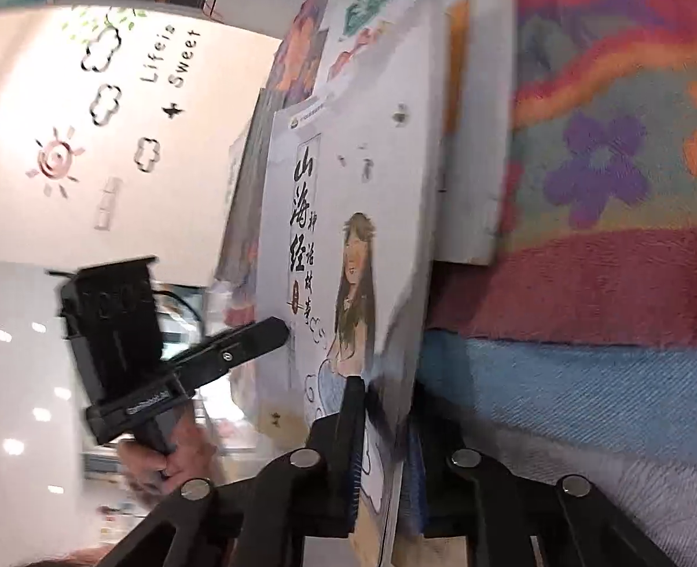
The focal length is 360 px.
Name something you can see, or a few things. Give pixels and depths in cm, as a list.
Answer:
- wall sticker (172,61): 147.8 cm

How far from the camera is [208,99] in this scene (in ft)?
5.174

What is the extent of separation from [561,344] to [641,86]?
0.206ft

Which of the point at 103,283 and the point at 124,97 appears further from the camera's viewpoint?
the point at 124,97

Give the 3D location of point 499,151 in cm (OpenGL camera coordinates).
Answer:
(4.1, 3.7, -8.8)

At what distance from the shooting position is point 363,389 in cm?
12.0

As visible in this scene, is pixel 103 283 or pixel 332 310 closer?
pixel 332 310

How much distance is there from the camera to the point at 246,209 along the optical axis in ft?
1.130

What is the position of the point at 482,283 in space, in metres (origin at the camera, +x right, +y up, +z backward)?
(0.036, 0.000, -0.091)

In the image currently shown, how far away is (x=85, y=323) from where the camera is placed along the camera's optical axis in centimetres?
18.8

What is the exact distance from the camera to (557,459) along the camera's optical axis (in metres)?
0.066

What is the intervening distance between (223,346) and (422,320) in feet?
0.447

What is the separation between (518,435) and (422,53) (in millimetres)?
136

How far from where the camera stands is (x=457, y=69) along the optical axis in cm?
10.5

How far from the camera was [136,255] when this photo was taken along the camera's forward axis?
1.454 meters

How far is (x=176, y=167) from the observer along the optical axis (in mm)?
1526
